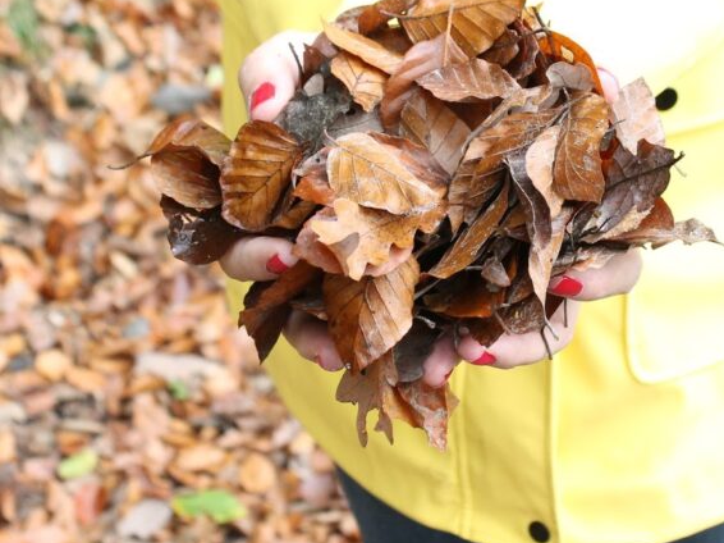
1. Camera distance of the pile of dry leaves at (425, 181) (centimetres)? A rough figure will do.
80
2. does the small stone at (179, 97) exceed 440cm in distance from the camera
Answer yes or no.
No
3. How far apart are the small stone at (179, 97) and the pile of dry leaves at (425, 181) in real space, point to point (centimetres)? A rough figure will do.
139
